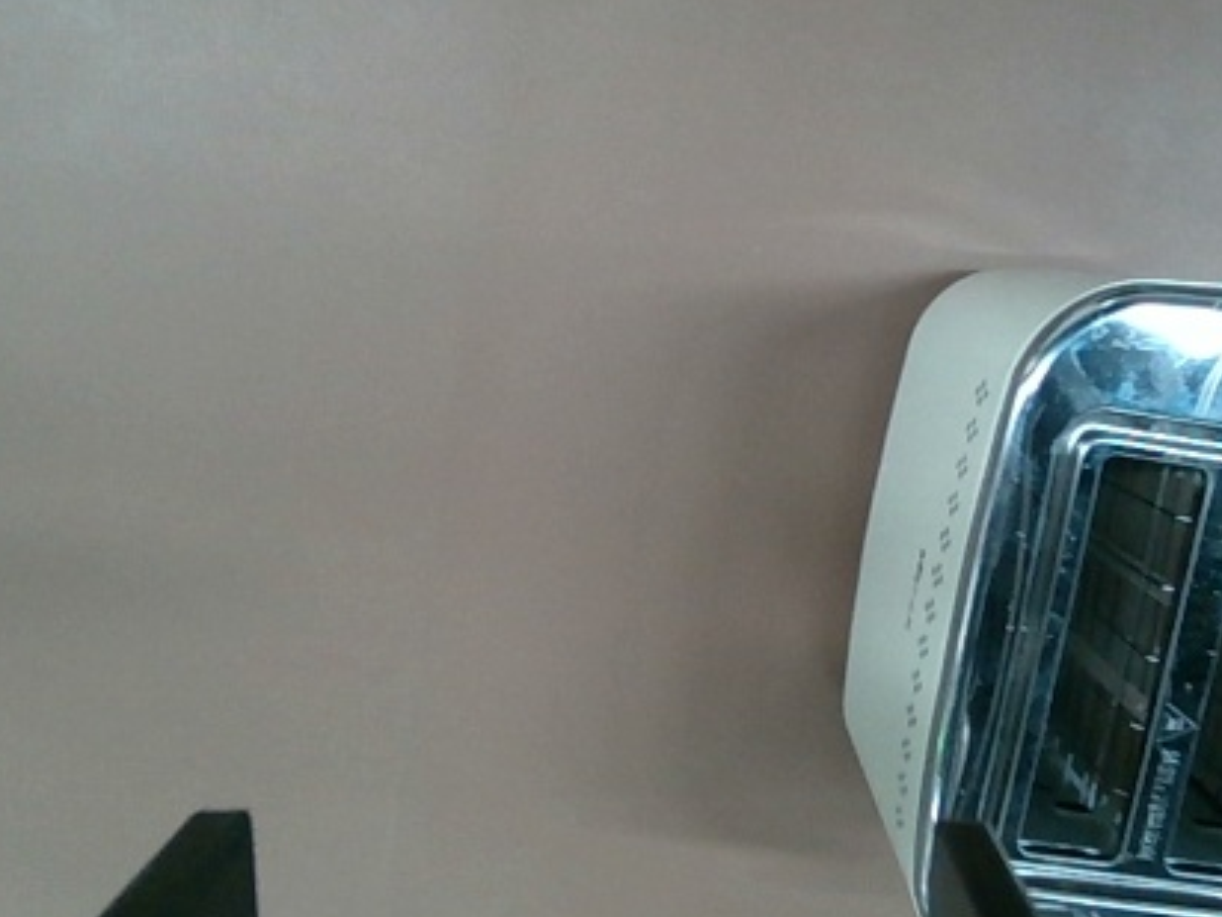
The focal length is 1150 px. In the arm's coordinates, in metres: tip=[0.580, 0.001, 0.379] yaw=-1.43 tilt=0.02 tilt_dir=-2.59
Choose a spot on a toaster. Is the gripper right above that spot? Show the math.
Toaster: pixel (1161, 497)
Spot straight below the gripper: (639, 440)
Offset right in the image ≈ 0.175 m
Offset up in the image ≈ 0.004 m
Image right, in the arm's axes = (cos(yaw), sin(yaw)) = (cos(-1.43), sin(-1.43)) = (0.140, -0.990)
Image up, in the arm's axes = (-sin(yaw), cos(yaw)) = (0.990, 0.140)
Move = offset right × image right + offset up × image up = 0.175 × (0.140, -0.990) + 0.004 × (0.990, 0.140) = (0.028, -0.173) m
Target = tip + move = (0.580, 0.001) + (0.028, -0.173) = (0.608, -0.172) m
Distance to move = √(0.028² + (-0.173)²) = 0.175 m
Lined up (within 0.02 m)? 0.175 ≥ 0.02, so no
